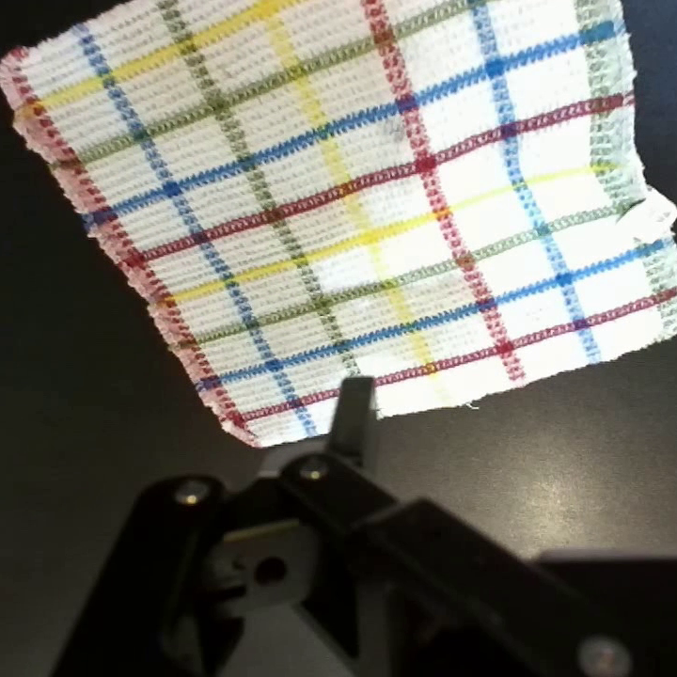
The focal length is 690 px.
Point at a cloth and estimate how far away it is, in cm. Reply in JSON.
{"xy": [348, 170], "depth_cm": 34.0}
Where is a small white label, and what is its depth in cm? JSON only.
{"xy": [649, 219], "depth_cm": 33.2}
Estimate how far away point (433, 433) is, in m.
0.43
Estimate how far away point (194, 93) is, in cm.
32.6
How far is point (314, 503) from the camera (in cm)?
10.7
